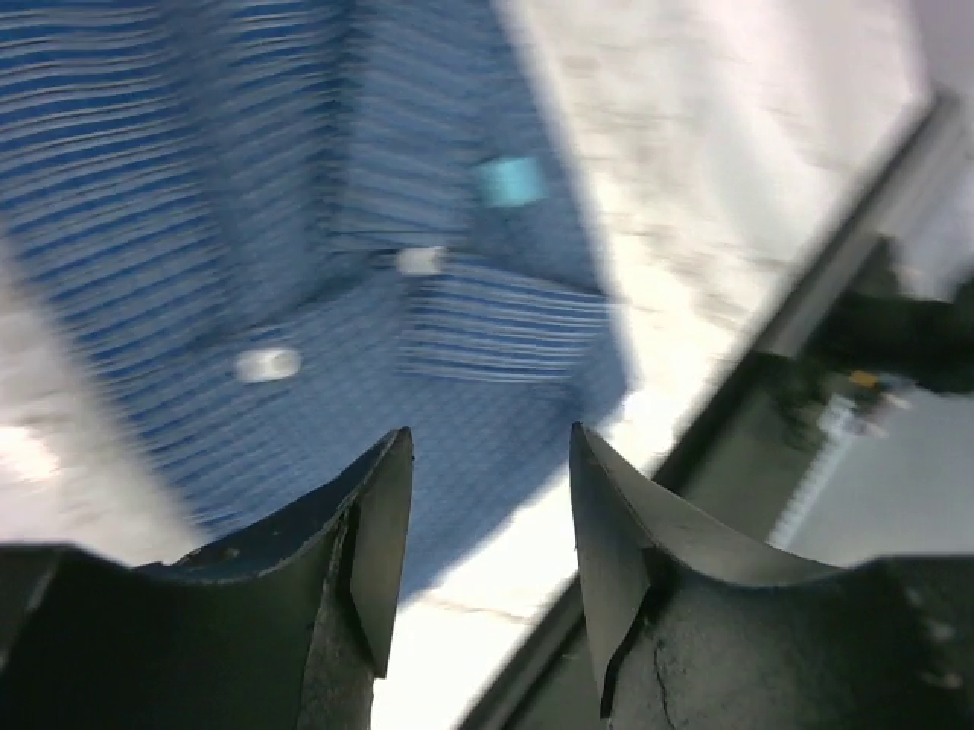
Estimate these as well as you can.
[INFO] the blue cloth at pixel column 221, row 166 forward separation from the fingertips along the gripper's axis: 0.098 m
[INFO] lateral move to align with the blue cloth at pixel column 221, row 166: left: 0.090 m
